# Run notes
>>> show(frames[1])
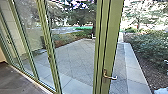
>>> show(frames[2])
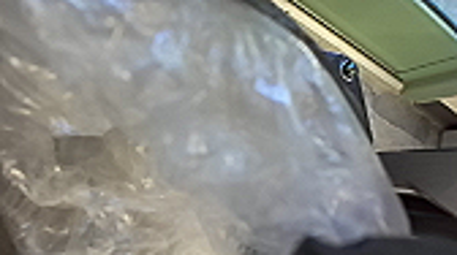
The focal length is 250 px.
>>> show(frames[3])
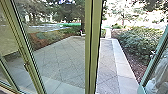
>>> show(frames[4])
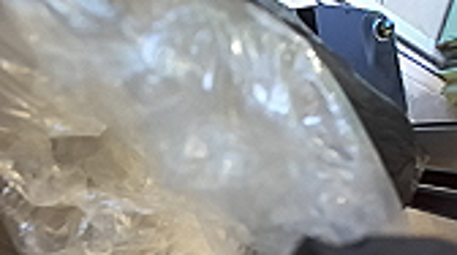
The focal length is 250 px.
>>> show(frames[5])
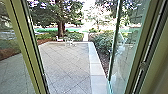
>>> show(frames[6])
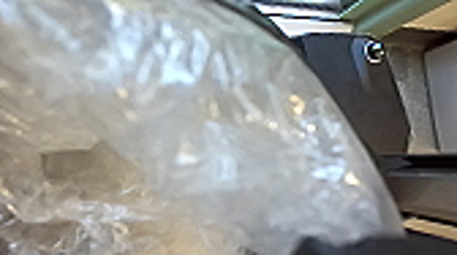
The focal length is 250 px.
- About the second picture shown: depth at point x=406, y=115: 46.5 in
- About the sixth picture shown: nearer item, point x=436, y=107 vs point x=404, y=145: Point x=404, y=145
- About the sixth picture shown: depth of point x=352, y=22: 35.2 in
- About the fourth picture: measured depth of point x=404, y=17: 39.8 in
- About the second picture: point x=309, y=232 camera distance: 4.9 in
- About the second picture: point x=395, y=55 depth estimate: 45.2 in
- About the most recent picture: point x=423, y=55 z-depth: 40.4 in
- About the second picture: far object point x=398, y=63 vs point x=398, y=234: Point x=398, y=63
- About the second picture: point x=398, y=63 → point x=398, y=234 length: 51.7 in
